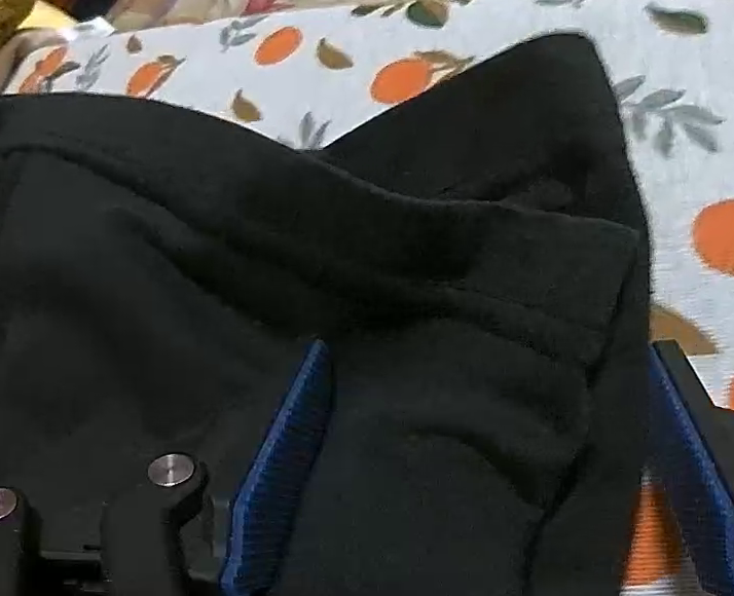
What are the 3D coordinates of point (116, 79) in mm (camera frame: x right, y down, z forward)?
(-126, -100, 280)

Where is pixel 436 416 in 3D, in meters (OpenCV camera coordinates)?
(0.012, 0.022, 0.115)

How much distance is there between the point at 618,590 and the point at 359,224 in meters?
0.089

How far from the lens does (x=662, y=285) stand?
0.420 feet

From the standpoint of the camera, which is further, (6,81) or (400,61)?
(6,81)

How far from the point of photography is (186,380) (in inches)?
5.52

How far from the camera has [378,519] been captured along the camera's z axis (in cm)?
10.4

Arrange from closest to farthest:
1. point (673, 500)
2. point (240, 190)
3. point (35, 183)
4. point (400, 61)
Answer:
1. point (673, 500)
2. point (240, 190)
3. point (35, 183)
4. point (400, 61)

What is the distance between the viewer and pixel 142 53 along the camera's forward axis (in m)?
0.280

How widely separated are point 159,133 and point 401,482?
0.103m

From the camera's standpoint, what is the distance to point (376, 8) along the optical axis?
218 millimetres

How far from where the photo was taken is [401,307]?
5.14 inches

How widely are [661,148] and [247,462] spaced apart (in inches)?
4.79

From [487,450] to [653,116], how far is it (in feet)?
0.322

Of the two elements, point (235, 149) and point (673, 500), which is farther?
point (235, 149)

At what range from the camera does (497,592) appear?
0.099 meters

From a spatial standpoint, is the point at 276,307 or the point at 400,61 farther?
the point at 400,61

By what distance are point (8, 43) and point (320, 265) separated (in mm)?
345

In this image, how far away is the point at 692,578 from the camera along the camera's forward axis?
0.328 ft

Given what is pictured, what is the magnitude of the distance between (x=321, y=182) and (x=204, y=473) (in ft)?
0.231

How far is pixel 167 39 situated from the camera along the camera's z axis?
27.8 cm

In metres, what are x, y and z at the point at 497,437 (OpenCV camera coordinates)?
(0.023, 0.026, 0.112)

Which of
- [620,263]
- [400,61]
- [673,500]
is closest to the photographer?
[673,500]
